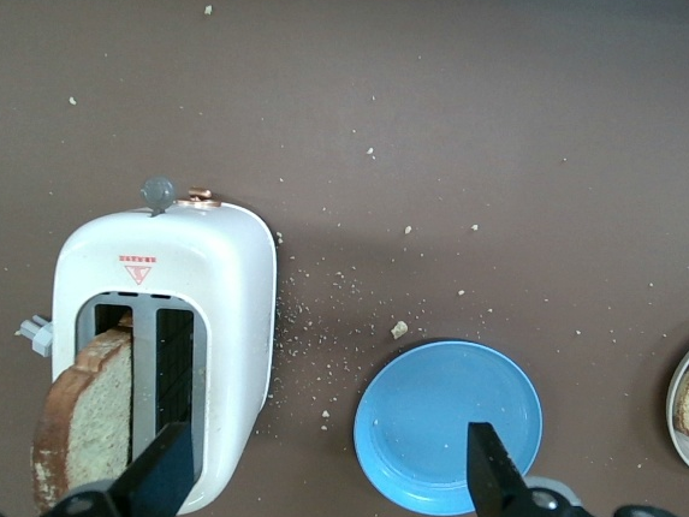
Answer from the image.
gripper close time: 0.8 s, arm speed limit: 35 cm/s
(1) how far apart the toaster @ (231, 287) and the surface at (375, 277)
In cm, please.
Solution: ~19.1 centimeters.
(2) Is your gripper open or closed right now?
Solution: The gripper is open, with its two fingers spread well apart.
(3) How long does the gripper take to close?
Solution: The gripper takes 0.8 s to close.
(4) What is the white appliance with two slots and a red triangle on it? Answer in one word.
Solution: Toaster
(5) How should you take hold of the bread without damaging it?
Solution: Pinch gently, don't squash it.
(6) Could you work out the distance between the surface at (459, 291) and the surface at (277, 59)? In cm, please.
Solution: ~29.3 centimeters.
